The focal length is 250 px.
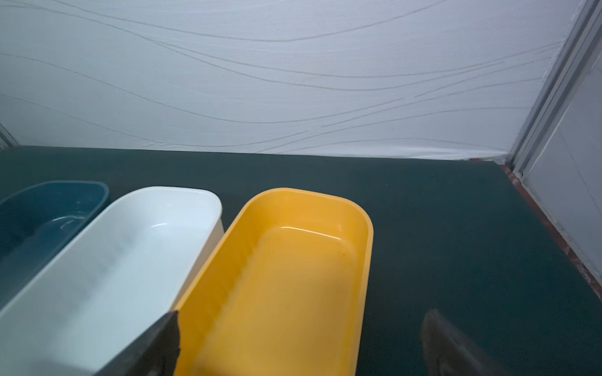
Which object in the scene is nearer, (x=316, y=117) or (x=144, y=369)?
(x=144, y=369)

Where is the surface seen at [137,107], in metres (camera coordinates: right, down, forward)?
(-0.355, -0.164, 0.532)

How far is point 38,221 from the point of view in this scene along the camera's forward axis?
39.4 centimetres

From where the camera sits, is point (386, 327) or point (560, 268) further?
point (560, 268)

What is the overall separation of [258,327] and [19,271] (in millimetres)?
344

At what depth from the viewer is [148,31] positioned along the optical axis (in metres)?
0.43

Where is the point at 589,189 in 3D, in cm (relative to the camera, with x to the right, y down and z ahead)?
(40.5, 0.3, 34.1)

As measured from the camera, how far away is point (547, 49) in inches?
14.48

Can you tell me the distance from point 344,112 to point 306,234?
0.25 meters

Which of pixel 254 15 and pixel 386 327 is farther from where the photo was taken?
pixel 254 15

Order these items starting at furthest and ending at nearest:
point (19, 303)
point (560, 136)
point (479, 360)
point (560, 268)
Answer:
point (560, 136)
point (560, 268)
point (19, 303)
point (479, 360)

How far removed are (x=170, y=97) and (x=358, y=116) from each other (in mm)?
386

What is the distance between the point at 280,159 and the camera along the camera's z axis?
0.51 meters

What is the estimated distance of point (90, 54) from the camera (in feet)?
1.55

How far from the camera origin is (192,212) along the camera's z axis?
0.36 m

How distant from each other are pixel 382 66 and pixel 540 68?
24.2 cm

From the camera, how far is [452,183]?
16.46 inches

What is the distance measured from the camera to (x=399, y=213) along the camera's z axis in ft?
1.23

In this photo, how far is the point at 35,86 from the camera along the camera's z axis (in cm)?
53.7

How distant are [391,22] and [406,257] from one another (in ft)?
1.08

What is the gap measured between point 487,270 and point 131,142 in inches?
28.67

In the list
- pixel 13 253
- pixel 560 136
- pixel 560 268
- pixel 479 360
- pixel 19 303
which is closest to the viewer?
pixel 479 360

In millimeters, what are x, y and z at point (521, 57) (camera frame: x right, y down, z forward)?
(345, -192, 379)
